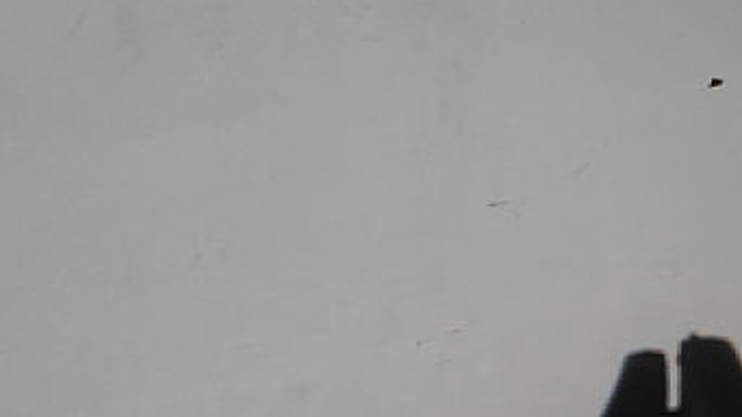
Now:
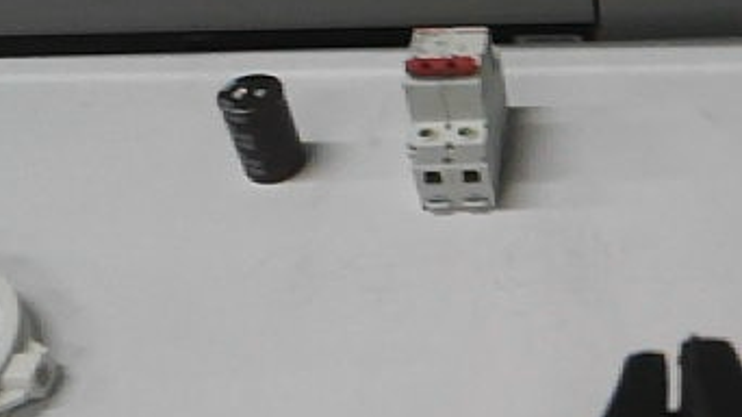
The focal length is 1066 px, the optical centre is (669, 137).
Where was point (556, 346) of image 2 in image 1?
[418, 70]
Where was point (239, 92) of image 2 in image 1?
out of view
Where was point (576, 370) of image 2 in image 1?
[443, 93]
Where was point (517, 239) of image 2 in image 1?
out of view
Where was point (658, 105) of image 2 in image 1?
out of view
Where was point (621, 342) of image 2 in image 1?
[486, 56]
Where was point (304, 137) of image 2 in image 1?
out of view
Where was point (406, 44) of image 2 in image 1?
out of view
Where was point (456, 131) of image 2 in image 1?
out of view
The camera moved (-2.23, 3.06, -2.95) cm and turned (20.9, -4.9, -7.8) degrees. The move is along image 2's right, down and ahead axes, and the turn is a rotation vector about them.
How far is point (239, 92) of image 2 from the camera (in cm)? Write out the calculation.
Match in image 1: out of view, so can't triangulate
Depth by eye: about 50.6 cm
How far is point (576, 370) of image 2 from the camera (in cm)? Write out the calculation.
Match in image 1: (443, 93)
Lens distortion: small
Without the rotation = (443, 93) rotated by (-20.9, 4.9, 7.8) degrees = (510, 465)
Parallax in y = 465 - 370 = 95 px
Pixels from centre = 465 - 137 = 328 px
Depth = (focal length * move down - pixels from centre * move ahead) / parallax = (1066 * 3.06 - 328 * (-2.95)) / 95 = (3261.96 - (-967.6)) / 95 = 4229.56 / 95 = 44.5 cm
